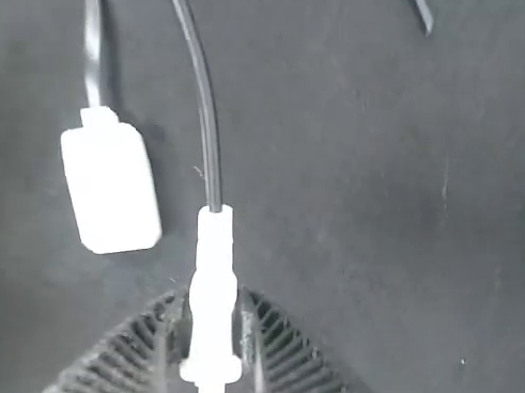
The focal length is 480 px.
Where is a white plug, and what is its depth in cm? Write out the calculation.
Location: (108, 170)
Edge pixels: (93, 107), (126, 250)
Size in pixels = sqrt((126 - 93)^2 + (250 - 107)^2) = 147 px
Actual size: about 6.4 cm
Depth = focal length * actual size / size in pixels = 480 * 6.4 / 147 = 20.9 cm
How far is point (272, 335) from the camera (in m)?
0.111
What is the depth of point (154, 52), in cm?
21.1
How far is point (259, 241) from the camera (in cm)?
22.5
